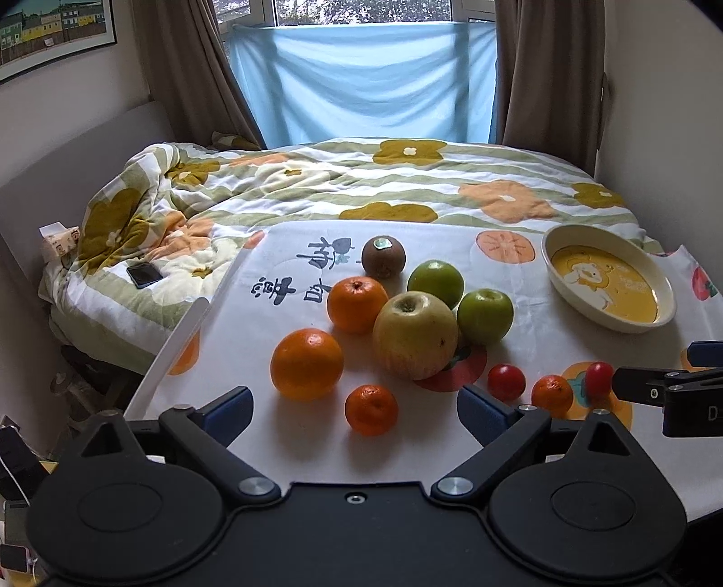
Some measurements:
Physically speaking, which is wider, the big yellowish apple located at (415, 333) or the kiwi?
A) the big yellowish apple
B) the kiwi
A
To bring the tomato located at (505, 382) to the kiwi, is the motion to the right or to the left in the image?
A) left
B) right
A
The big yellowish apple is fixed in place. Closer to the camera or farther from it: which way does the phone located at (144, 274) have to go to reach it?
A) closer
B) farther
A
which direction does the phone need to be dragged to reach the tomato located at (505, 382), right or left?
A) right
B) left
A
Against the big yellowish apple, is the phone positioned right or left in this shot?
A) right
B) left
B
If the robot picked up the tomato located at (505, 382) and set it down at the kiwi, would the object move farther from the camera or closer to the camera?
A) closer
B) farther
B
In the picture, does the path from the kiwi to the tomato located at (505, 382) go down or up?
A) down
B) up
A
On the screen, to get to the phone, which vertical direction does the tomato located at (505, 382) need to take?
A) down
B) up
B
